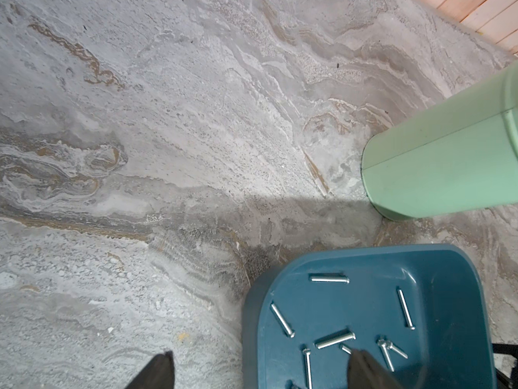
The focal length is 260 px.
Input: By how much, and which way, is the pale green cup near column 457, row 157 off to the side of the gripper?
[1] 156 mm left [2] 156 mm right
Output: 2
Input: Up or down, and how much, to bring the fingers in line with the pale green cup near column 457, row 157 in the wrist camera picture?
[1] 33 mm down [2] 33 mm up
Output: 2
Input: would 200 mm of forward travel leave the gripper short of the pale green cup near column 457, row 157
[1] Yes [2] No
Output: 2
